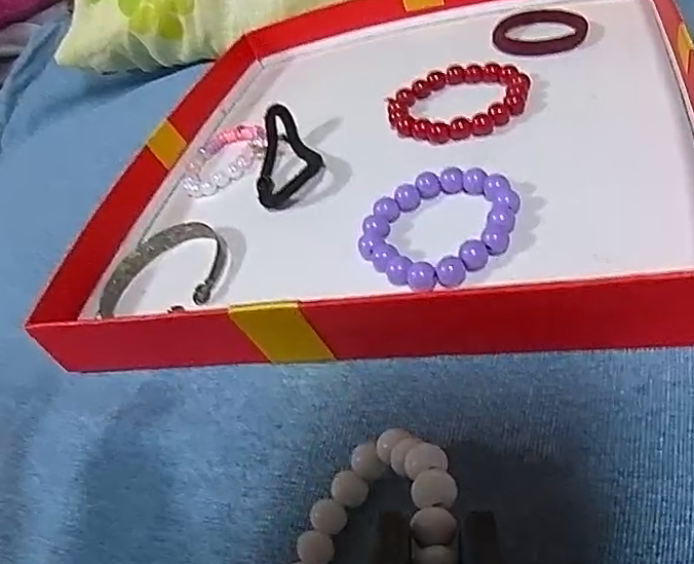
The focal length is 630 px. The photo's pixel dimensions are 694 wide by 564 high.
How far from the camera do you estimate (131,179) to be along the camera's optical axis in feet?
1.029

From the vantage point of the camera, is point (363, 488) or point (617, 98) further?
point (617, 98)

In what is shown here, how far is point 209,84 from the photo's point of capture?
0.378 m

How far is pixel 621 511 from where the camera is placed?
0.133m

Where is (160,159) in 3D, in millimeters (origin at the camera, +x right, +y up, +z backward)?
(-103, 68, -333)

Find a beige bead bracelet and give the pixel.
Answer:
(354, 492)

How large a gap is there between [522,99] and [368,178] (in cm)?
7.4

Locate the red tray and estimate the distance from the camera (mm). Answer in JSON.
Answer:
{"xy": [499, 333], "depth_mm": 171}

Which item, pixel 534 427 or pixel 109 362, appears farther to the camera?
pixel 109 362

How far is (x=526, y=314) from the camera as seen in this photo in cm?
16.3

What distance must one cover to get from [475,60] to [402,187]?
0.116 m

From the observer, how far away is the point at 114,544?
186 millimetres

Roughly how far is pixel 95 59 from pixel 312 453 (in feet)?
1.504

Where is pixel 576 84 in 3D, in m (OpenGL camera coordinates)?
(0.100, 0.091, -0.261)

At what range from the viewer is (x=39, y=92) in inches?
24.46

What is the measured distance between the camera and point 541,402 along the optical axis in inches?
6.39

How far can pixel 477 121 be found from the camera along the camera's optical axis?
25.0 centimetres

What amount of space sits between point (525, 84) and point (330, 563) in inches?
8.30

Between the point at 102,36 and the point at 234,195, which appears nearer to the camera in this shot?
the point at 234,195
